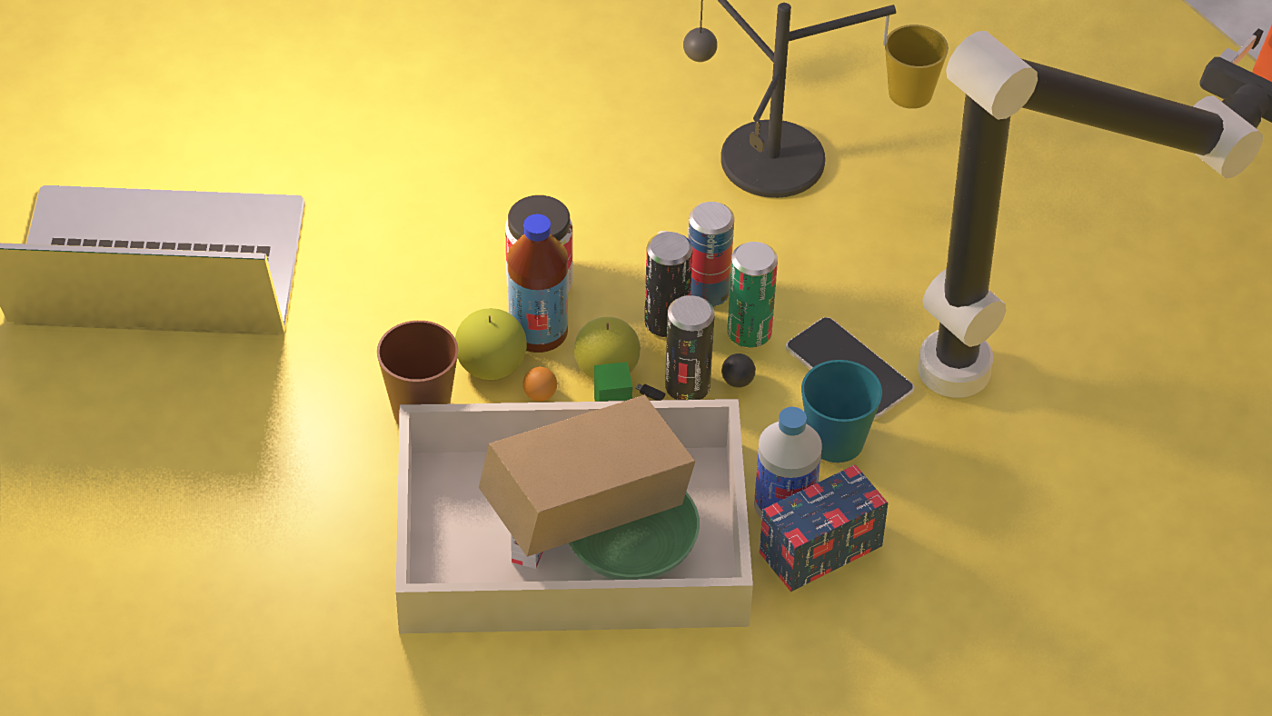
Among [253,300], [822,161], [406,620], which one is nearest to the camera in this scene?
[406,620]

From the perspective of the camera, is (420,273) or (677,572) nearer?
(677,572)

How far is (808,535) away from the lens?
123.90 inches

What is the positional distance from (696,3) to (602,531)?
0.938m

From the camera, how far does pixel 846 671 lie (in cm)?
312.8

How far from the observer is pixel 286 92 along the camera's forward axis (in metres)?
3.698

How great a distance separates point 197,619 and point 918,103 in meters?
1.087

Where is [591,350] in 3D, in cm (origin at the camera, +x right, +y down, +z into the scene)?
(-5.2, -0.9, 334.3)

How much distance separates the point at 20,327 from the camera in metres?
3.429

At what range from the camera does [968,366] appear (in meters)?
3.369

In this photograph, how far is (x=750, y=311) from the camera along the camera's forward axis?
3374 millimetres

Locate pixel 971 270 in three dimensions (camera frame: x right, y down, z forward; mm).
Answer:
(373, -97, 3237)

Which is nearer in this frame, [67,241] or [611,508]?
[611,508]

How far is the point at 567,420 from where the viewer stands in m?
3.164

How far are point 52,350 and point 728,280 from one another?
0.797 meters

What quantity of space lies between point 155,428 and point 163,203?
34.6cm

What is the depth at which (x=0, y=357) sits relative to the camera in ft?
11.148

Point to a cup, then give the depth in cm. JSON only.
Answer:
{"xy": [914, 64], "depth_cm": 358.0}
